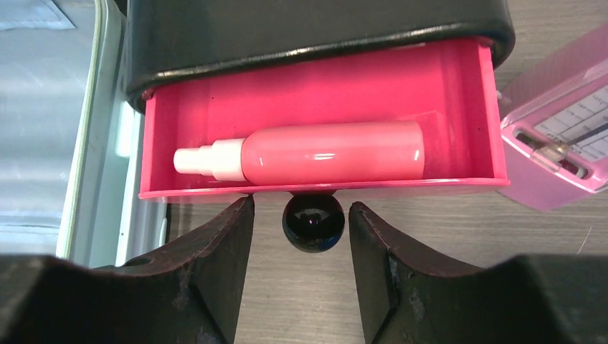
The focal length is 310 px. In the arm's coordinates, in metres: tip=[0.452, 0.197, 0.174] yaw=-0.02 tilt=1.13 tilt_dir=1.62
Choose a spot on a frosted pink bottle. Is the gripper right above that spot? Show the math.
Frosted pink bottle: at (358, 152)
Going straight down, the gripper lands at: (299, 208)
Offset right in the picture: about 0.029 m
Offset up in the picture: about 0.022 m
Picture right, in the arm's axes = (cos(yaw), sin(yaw)) = (cos(-0.02), sin(-0.02)) = (1.000, -0.020)
Picture up, in the arm's axes = (-sin(yaw), cos(yaw)) = (0.020, 1.000)
Move = offset right * picture right + offset up * picture up = 0.029 * (1.000, -0.020) + 0.022 * (0.020, 1.000) = (0.029, 0.021) m
New position = tip + move = (0.452, 0.197) + (0.029, 0.021) = (0.481, 0.218) m
Distance to move = sqrt(0.029^2 + 0.021^2) = 0.036 m
Lined up (within 0.02 m)? 0.036 >= 0.02, so no
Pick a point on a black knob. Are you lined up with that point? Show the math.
Black knob: at (313, 214)
Going straight down, the gripper lands at: (299, 208)
Offset right in the picture: about 0.008 m
Offset up in the picture: about -0.004 m
Picture right, in the arm's axes = (cos(yaw), sin(yaw)) = (cos(-0.02), sin(-0.02)) = (1.000, -0.020)
Picture up, in the arm's axes = (-sin(yaw), cos(yaw)) = (0.020, 1.000)
Move = offset right * picture right + offset up * picture up = 0.008 * (1.000, -0.020) + (-0.004) * (0.020, 1.000) = (0.008, -0.004) m
New position = tip + move = (0.452, 0.197) + (0.008, -0.004) = (0.460, 0.193) m
Distance to move = sqrt(0.008^2 + (-0.004)^2) = 0.009 m
Lined up (within 0.02 m)? 0.009 < 0.02, so yes
